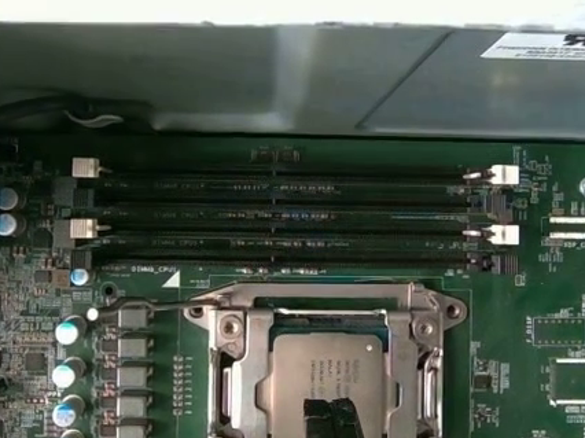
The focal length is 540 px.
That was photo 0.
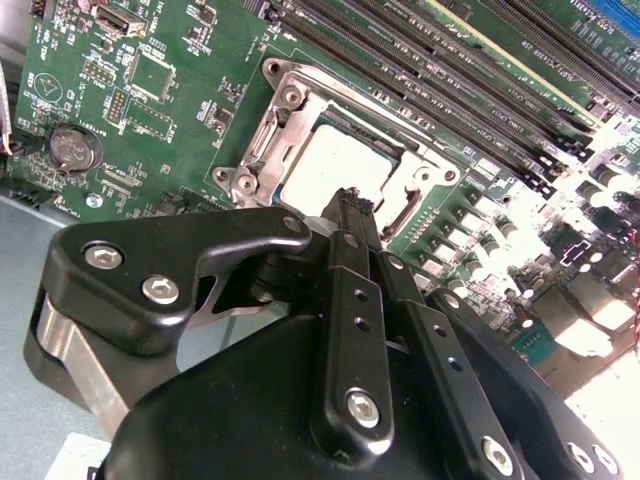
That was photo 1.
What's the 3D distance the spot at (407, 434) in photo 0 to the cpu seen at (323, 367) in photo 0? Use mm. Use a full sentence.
The estimated distance from the cpu seen at (323, 367) in photo 0 to the spot at (407, 434) in photo 0 is 38 mm.

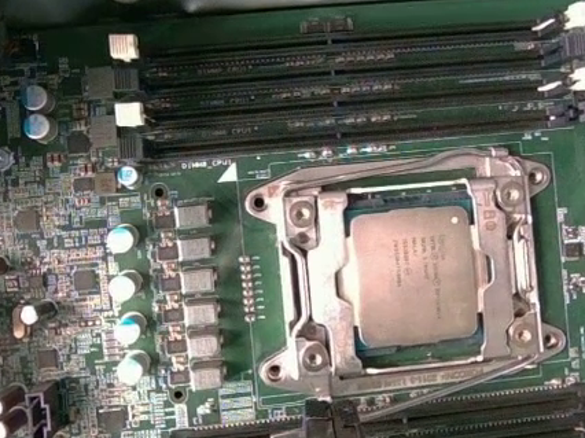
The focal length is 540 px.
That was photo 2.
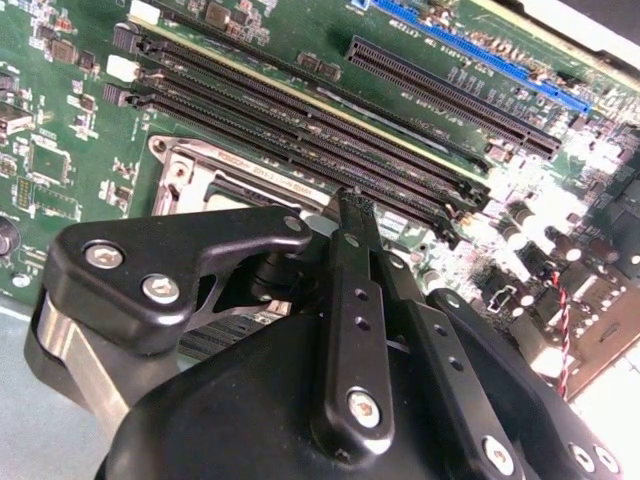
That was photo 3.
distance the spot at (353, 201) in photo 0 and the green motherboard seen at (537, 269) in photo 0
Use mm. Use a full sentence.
The spot at (353, 201) in photo 0 and the green motherboard seen at (537, 269) in photo 0 sit about 74 mm from each other.

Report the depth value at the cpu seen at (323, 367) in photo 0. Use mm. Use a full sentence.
The cpu seen at (323, 367) in photo 0 appears at a camera distance of 192 mm.

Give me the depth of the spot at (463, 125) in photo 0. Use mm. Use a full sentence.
The picture puts the spot at (463, 125) in photo 0 at a depth of 182 mm.

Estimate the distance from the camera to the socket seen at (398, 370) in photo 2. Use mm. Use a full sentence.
The estimated depth of the socket seen at (398, 370) in photo 2 from the camera is 178 mm.

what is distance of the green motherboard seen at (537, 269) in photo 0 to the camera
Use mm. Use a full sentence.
The distance between the lens and the green motherboard seen at (537, 269) in photo 0 is 203 mm.

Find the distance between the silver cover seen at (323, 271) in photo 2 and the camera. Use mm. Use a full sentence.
From the look of it, the silver cover seen at (323, 271) in photo 2 is 174 mm from the camera.

